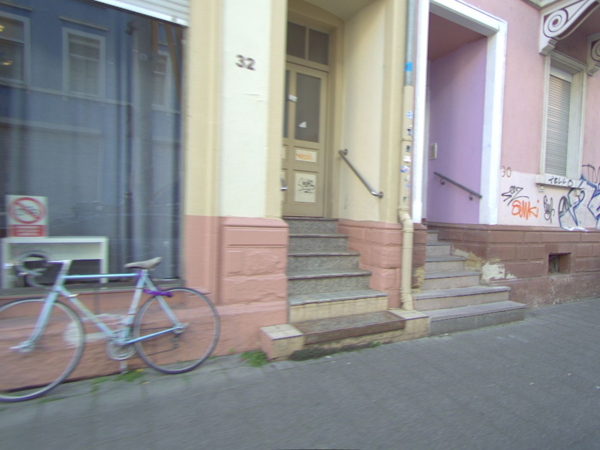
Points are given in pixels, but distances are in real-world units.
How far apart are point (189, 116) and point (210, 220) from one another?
2.92 feet

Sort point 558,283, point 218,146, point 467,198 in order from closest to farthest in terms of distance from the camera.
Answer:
point 218,146 → point 467,198 → point 558,283

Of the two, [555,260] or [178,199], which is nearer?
[178,199]

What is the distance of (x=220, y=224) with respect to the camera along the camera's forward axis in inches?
136

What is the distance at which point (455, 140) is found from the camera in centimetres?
577

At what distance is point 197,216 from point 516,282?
4.84 meters

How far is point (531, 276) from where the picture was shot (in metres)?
5.65

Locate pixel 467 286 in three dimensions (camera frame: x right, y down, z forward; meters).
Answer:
(2.36, 0.83, 5.06)

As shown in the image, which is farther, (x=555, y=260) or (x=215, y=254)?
(x=555, y=260)

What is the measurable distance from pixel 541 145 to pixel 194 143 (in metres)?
5.49

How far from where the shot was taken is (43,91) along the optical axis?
341 centimetres

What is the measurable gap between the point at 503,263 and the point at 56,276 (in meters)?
5.46

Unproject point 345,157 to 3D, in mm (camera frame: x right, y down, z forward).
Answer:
(636, -899, 5092)

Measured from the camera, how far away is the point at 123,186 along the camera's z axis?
12.4 feet

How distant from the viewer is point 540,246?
5817 mm

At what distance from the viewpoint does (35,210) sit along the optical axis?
3.11 metres

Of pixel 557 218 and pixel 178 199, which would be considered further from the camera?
pixel 557 218

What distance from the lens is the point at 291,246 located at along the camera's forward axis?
15.0 ft

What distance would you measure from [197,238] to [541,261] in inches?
216

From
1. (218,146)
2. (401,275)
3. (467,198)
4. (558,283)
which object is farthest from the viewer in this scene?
(558,283)

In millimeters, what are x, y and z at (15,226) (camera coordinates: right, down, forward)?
(-2245, 14, 3054)

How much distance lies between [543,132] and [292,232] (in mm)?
4877

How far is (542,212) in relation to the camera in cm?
589
